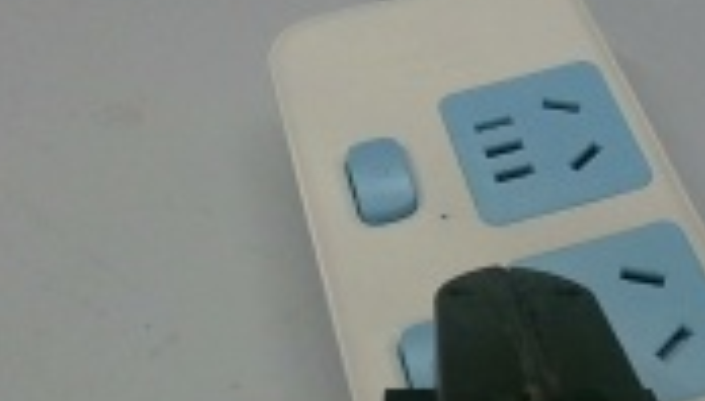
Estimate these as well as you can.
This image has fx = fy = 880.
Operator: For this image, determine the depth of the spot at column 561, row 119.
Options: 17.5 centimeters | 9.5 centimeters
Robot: 17.5 centimeters
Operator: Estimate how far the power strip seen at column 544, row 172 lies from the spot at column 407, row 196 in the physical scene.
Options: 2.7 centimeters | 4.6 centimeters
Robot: 2.7 centimeters
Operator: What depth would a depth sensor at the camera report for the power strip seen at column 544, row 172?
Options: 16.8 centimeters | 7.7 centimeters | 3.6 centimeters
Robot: 16.8 centimeters
